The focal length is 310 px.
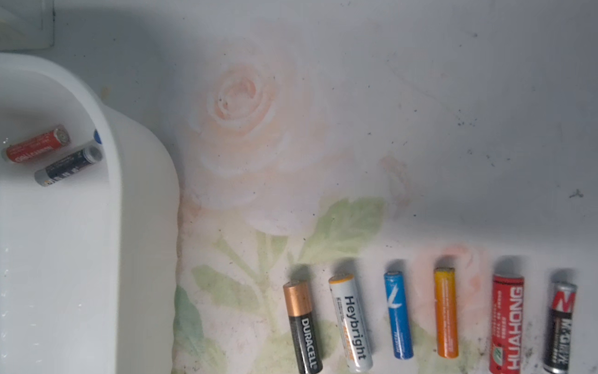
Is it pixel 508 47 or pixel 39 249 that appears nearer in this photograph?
pixel 508 47

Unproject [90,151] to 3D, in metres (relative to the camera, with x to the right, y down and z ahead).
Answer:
(-0.127, -0.019, 0.193)

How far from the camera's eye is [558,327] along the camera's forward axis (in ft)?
0.48

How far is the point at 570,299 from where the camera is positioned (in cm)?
14.6

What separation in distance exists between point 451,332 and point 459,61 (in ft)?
0.42

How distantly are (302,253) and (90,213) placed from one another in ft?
0.46

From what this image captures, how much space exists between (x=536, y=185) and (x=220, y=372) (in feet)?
0.66

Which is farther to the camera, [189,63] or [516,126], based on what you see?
[189,63]

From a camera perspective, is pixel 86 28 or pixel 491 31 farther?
pixel 86 28

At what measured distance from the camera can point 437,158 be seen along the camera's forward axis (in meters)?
0.17

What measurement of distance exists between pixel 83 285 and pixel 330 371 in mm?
167

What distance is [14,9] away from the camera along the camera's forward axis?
0.19 metres

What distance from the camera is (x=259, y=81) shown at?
0.610 feet

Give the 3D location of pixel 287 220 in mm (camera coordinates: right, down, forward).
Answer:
(-7, 19, 179)

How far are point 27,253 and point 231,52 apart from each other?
18.4 cm

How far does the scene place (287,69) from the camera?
184 mm

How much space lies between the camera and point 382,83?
0.573 feet

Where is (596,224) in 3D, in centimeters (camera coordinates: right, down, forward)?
(14.7, 1.8, 15.4)

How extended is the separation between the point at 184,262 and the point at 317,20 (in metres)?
0.15

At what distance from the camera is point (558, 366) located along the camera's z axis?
0.474ft

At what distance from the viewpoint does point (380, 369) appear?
16.6cm
